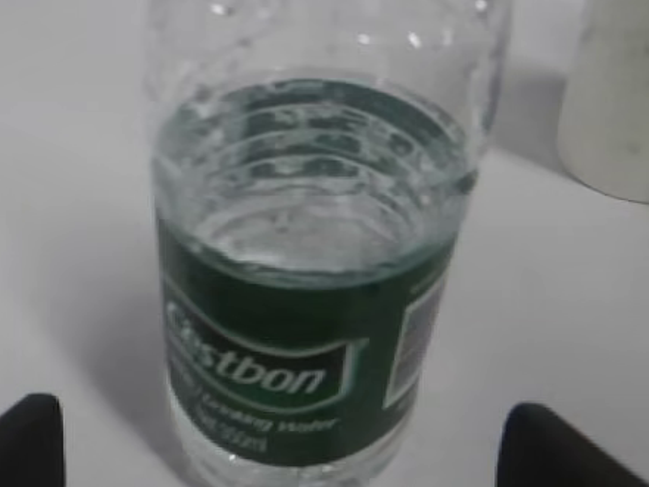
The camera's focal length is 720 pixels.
> Which one is closer to the lens, pixel x=359, y=24 or pixel x=236, y=392, in this image? Answer in JSON.
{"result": "pixel x=236, y=392"}
> What's the straight distance from pixel x=150, y=289 over to pixel x=0, y=337? (Unit: centimetres) Roughly is fine. Answer in JSON.
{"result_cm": 4}
> i need the depth for pixel x=187, y=400
(Unit: centimetres) Roughly is fine. Answer in JSON.
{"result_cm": 14}
